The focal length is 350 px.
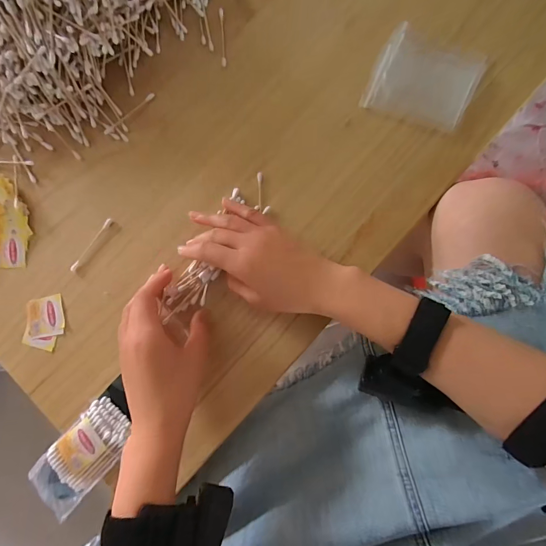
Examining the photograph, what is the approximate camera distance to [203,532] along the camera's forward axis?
0.923 feet

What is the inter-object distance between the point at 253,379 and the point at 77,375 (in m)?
0.194

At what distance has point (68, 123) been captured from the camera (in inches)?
15.83

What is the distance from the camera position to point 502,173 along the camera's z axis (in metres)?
0.748

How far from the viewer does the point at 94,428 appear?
36.0 centimetres

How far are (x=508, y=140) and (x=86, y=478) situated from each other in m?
0.933

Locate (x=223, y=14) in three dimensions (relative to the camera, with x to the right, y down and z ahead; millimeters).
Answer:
(-57, -301, 404)

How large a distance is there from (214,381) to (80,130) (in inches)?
12.87

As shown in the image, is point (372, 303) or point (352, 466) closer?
point (372, 303)

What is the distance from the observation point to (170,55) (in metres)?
0.409

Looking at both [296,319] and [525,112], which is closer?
[296,319]

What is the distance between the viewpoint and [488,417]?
0.272 m

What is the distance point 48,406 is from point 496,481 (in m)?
0.440

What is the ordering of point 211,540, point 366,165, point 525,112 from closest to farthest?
1. point 211,540
2. point 366,165
3. point 525,112

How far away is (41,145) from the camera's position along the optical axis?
1.359 ft

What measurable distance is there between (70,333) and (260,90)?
34.5 cm

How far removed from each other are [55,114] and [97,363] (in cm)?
28.6

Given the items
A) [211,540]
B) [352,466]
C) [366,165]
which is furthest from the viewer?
[366,165]

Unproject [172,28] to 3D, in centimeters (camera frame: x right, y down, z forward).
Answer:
(-11.9, -28.8, 40.9)

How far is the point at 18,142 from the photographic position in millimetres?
417

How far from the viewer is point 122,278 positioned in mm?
382

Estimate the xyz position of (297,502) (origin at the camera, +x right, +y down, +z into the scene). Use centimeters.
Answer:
(2.4, 21.7, 32.9)

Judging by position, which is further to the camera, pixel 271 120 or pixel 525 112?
pixel 525 112
